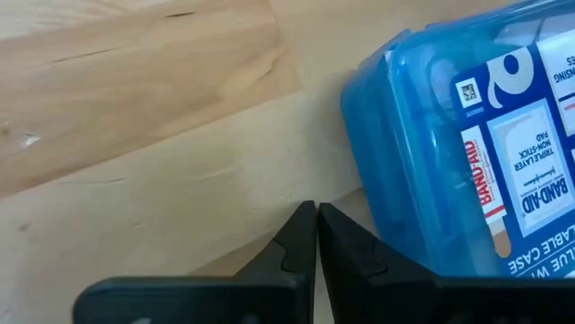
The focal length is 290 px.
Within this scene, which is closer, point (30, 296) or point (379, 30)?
point (30, 296)

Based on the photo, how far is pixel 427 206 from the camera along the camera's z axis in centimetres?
8.3

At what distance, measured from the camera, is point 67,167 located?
9.6 centimetres

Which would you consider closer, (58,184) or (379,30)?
(58,184)

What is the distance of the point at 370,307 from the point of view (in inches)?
2.17

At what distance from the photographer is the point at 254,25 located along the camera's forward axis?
0.380ft

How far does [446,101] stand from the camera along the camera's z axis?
85 mm

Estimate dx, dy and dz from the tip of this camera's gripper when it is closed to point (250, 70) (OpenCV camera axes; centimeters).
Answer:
(-2.6, -5.6, 0.6)

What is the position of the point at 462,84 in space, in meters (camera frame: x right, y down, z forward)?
(0.052, -0.024, 0.087)

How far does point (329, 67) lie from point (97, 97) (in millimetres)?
89

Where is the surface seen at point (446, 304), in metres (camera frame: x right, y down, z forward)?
(0.019, 0.017, 0.035)

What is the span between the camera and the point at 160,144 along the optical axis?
105 mm

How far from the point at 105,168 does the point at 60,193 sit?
15mm

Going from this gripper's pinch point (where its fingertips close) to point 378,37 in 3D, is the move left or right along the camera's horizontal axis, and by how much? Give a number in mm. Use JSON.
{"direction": "right", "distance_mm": 31}

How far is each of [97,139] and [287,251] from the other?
78 mm

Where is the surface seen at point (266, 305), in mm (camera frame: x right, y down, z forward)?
(-3, 17, 35)

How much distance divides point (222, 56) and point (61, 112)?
58 millimetres

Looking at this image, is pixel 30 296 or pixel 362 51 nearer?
pixel 30 296

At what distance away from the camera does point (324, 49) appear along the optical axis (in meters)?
0.125

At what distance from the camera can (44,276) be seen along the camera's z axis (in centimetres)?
9.4

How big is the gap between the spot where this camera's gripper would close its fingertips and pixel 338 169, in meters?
0.023

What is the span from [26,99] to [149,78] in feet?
0.123

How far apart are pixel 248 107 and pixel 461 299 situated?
96 mm

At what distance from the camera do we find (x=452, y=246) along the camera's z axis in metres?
0.084
